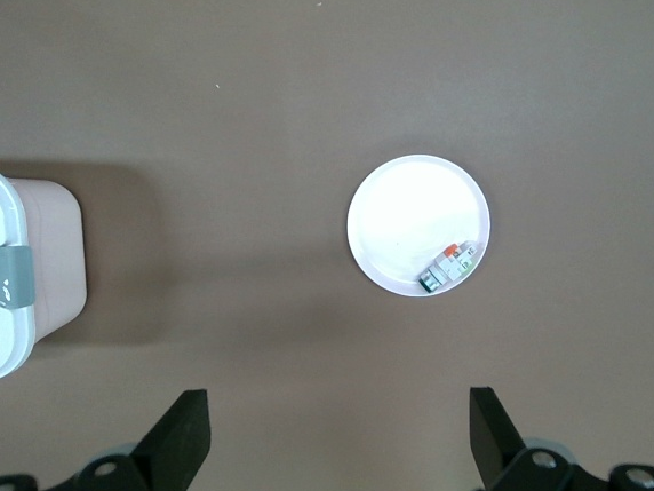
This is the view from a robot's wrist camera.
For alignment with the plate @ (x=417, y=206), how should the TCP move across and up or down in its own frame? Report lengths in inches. It's 3.1 in right and 1.8 in up in the gripper's frame.
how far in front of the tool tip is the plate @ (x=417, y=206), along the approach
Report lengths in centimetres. About 42.5 cm.
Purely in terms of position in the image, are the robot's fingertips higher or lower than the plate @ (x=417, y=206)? The robot's fingertips are lower in the image.
